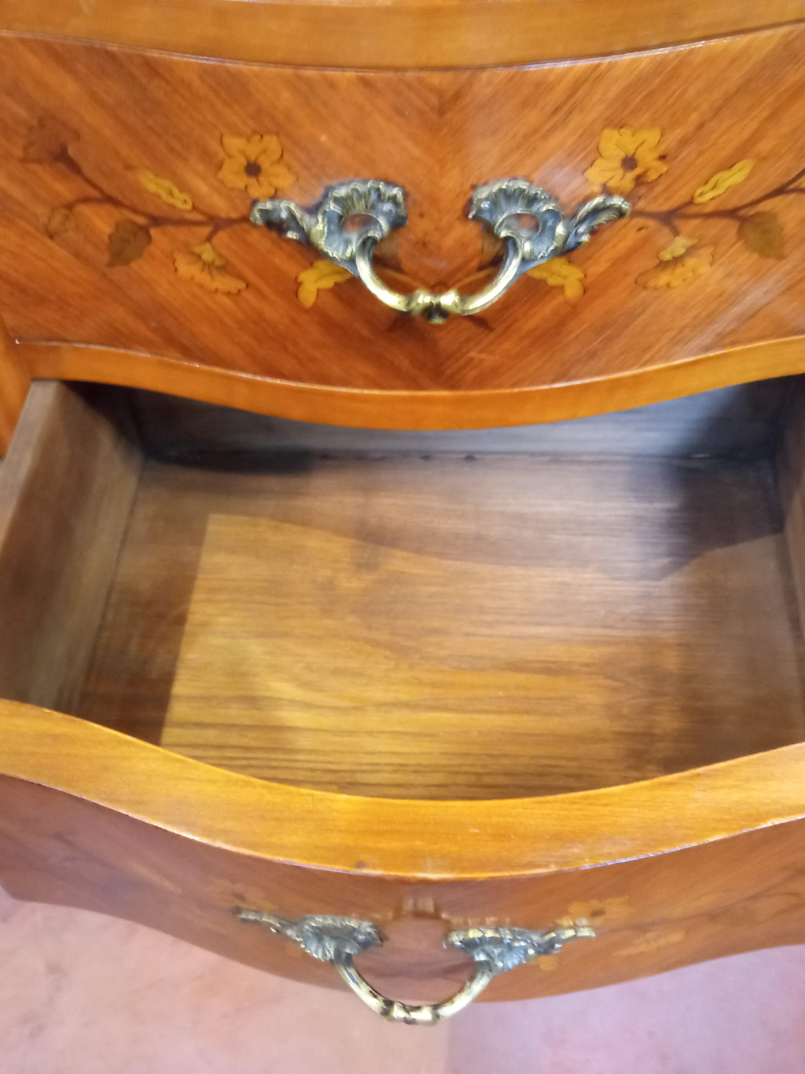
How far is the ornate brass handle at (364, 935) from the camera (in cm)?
45.2
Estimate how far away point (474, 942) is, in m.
0.435
